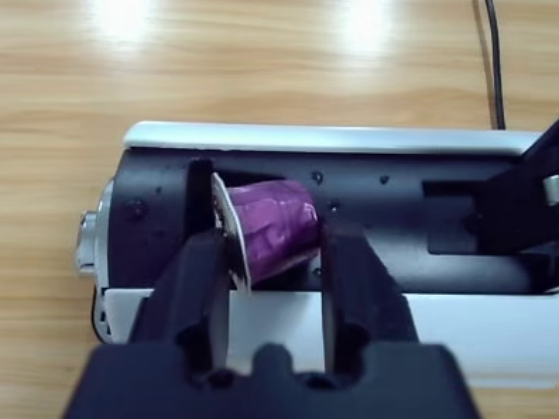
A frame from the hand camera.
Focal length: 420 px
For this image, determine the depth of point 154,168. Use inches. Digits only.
5.6
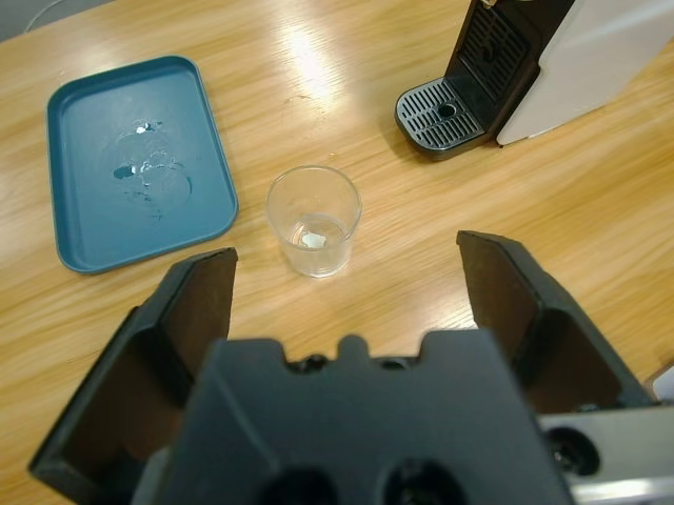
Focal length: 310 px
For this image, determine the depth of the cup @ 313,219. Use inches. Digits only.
12.6
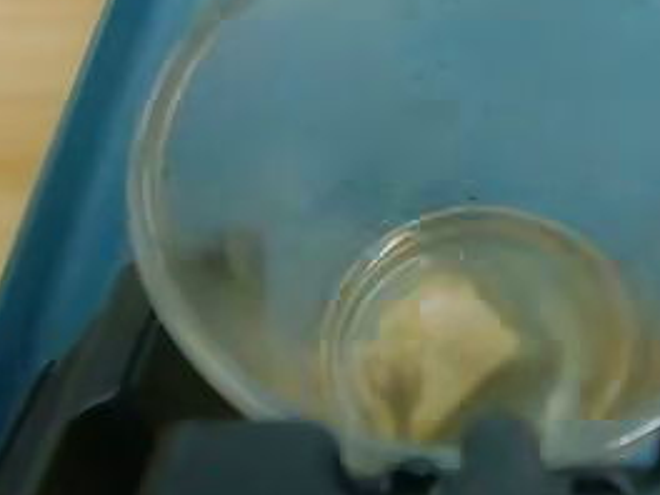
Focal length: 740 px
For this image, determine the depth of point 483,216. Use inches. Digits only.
4.9
